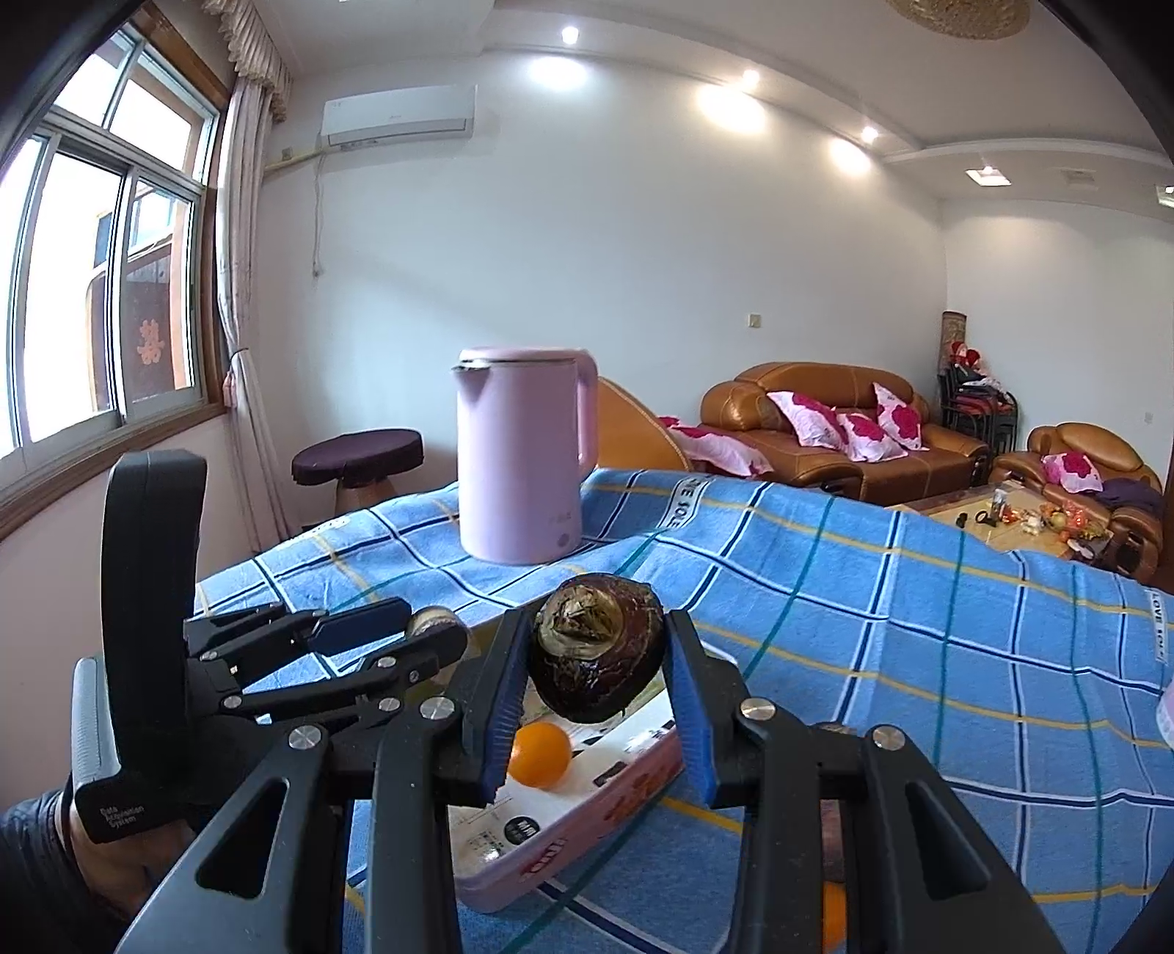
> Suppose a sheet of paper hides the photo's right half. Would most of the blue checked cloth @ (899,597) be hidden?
Yes.
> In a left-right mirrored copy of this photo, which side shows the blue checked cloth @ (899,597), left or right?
Left.
